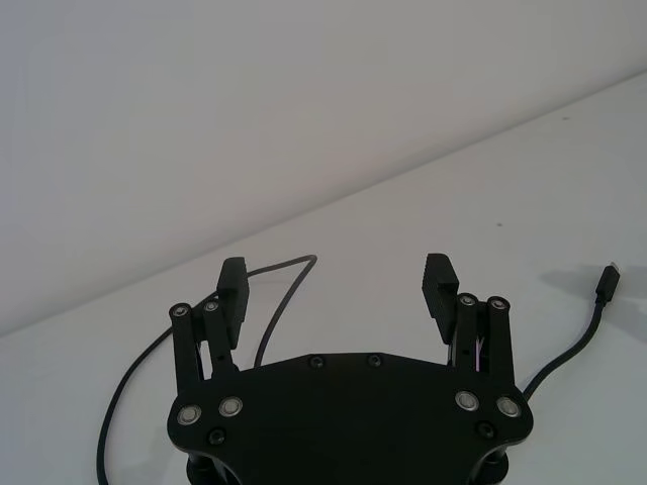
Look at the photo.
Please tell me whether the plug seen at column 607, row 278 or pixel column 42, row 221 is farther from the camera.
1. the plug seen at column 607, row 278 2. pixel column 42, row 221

2

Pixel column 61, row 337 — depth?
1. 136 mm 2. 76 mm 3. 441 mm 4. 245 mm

3

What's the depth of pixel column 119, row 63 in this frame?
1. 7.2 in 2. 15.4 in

2

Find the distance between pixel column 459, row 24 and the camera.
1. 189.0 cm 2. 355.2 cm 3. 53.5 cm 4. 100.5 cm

3

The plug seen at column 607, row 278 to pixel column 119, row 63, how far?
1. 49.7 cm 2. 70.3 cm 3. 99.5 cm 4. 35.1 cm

1

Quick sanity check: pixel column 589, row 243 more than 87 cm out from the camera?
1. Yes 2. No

2

